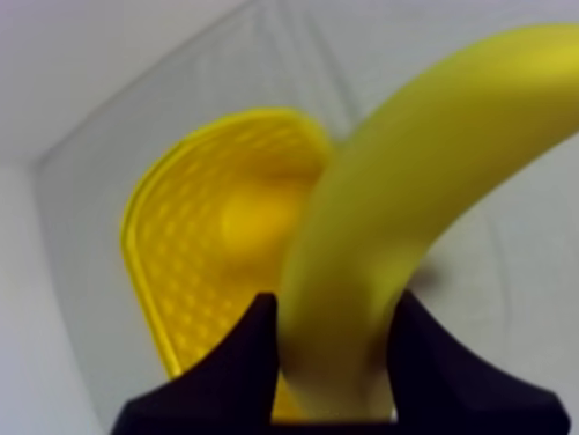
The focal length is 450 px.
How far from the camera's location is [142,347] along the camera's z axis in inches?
18.75

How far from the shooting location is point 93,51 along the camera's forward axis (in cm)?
42.3

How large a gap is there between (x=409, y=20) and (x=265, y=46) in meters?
0.141

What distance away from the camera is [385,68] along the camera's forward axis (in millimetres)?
363

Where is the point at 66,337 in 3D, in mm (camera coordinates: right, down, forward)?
(-307, 161, 540)

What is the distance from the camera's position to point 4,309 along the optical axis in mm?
500

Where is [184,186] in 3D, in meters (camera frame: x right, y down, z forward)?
(-0.081, -0.023, 0.338)

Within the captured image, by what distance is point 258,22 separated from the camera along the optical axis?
415 millimetres

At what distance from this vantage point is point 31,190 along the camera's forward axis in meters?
0.567

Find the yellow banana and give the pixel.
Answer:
[448, 185]

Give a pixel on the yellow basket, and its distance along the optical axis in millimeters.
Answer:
[199,231], 384 millimeters

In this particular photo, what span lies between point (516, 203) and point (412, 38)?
0.537 ft

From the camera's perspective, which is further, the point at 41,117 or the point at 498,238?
the point at 41,117

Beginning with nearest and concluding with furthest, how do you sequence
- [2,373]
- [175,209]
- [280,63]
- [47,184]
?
1. [175,209]
2. [280,63]
3. [2,373]
4. [47,184]

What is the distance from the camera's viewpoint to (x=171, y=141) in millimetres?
457

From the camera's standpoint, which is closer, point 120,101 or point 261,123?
point 261,123

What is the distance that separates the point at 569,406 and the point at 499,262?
0.141 m

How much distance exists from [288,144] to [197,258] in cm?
13.5

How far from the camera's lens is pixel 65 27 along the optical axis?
1.217 feet
